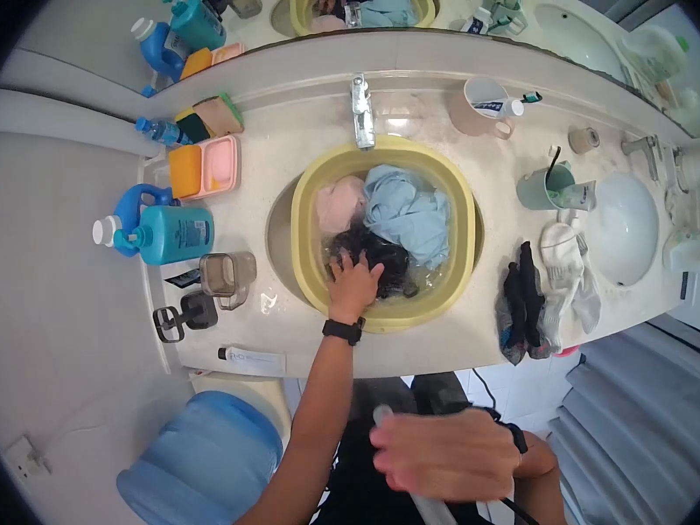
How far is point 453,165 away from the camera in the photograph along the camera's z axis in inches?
17.68

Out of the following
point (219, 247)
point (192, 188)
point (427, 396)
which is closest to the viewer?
point (192, 188)

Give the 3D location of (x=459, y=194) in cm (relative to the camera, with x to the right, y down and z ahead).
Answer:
(20.3, -12.7, 46.1)

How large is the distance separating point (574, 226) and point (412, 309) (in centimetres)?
38.8

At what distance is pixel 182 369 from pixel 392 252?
0.581 metres

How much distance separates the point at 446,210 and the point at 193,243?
0.487m

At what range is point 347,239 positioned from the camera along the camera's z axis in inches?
21.39

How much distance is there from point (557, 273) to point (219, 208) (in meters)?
0.715

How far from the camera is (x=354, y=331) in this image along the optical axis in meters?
0.398

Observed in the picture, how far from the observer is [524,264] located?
0.429m

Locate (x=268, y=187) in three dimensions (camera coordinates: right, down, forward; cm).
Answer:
(-16.1, -14.6, 49.6)

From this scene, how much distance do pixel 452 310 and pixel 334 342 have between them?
0.778 feet

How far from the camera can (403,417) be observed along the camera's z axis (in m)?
0.155

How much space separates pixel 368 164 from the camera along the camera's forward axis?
1.702 ft

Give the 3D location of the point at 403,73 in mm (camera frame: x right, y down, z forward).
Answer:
(93, -344, 393)

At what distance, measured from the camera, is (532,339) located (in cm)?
42.3

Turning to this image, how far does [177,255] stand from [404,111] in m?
0.491

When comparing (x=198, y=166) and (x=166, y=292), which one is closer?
(x=198, y=166)

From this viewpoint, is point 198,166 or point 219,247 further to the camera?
point 219,247

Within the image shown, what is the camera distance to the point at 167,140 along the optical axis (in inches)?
16.63

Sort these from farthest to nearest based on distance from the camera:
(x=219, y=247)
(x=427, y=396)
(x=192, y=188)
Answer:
(x=427, y=396) → (x=219, y=247) → (x=192, y=188)

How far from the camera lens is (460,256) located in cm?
49.9
